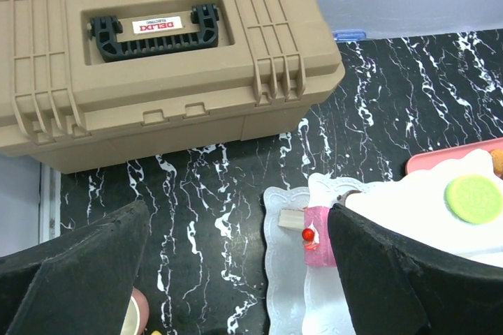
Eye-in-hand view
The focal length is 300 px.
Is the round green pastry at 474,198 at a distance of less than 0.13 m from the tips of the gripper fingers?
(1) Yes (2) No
(2) No
